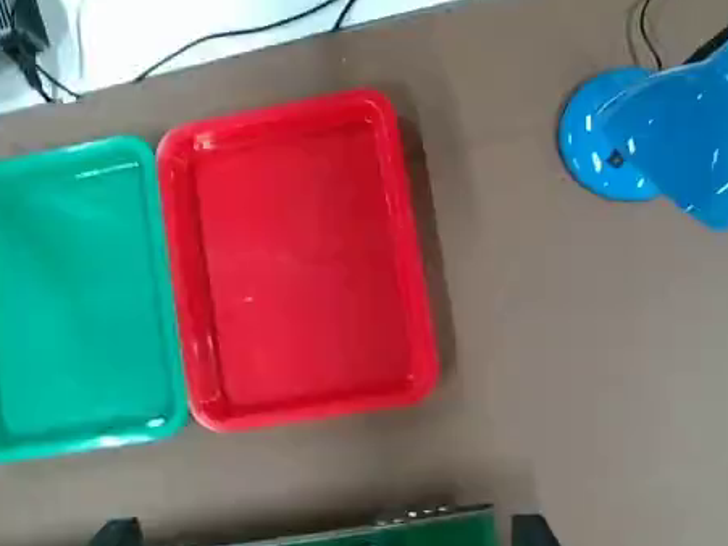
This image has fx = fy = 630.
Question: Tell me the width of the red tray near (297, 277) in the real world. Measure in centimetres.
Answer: 26.2 cm

